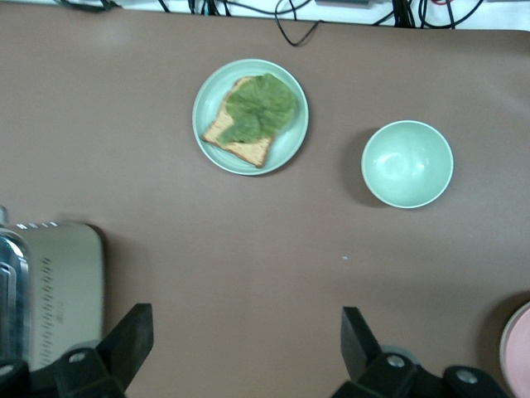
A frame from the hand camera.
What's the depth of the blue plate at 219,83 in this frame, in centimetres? 56.3
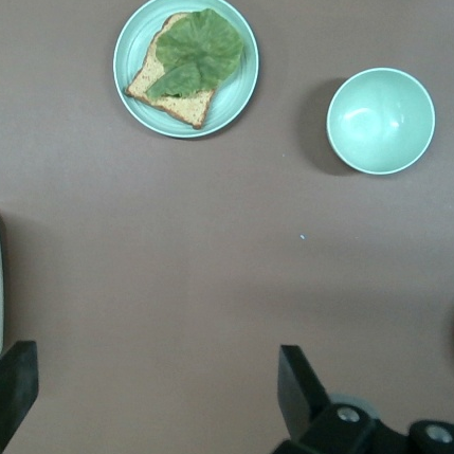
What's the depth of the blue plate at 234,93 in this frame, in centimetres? 56.5
